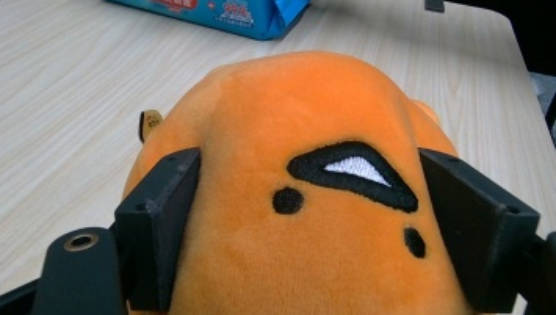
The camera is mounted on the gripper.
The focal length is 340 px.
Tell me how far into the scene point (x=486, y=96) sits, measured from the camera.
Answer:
270mm.
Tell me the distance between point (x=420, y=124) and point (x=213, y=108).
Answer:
63mm.
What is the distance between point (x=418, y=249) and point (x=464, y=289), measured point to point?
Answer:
14mm.
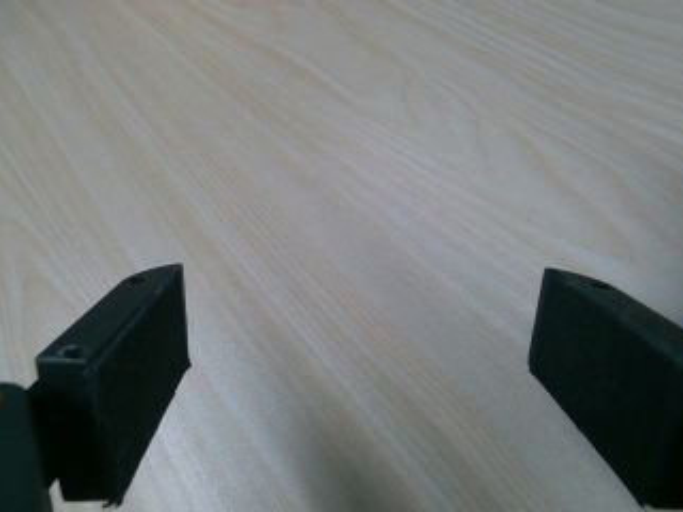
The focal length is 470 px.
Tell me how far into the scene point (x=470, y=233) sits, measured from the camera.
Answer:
168mm.
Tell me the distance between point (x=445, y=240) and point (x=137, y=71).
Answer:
190mm.
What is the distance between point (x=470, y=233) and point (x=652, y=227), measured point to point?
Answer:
59mm.
